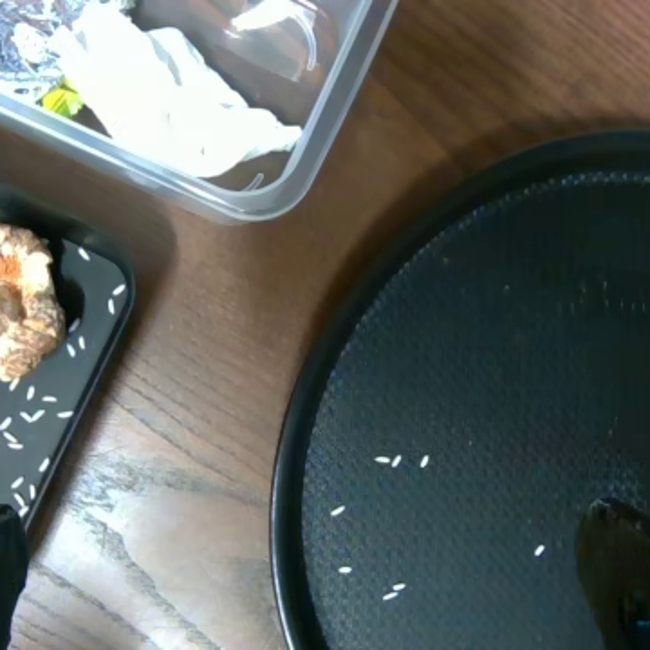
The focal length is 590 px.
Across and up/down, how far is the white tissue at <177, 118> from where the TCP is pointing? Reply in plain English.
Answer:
You'd go 5.3 centimeters to the left and 4.2 centimeters up.
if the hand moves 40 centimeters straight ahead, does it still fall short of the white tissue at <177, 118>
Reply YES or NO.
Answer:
NO
